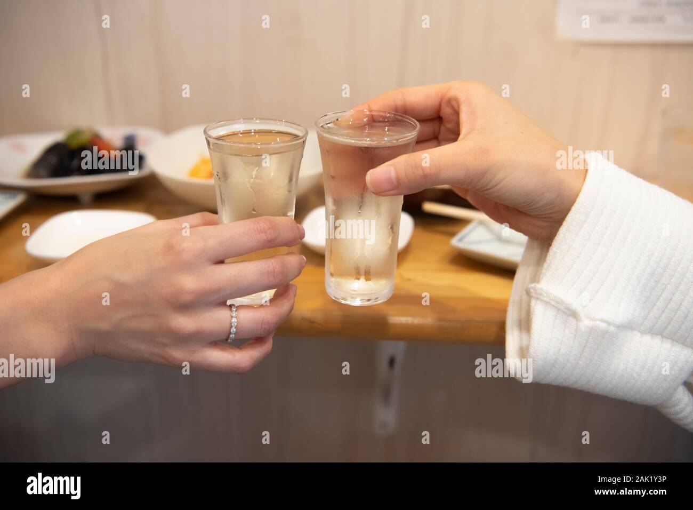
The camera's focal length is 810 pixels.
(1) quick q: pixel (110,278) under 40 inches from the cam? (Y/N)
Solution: Y.
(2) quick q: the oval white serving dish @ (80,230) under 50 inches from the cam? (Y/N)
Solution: Y.
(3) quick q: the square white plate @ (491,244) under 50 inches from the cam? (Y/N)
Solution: Y.
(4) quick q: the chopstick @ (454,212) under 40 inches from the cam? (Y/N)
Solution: Y.
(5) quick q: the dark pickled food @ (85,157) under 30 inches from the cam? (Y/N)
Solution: Y.
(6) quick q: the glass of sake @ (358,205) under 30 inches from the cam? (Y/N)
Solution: Y.
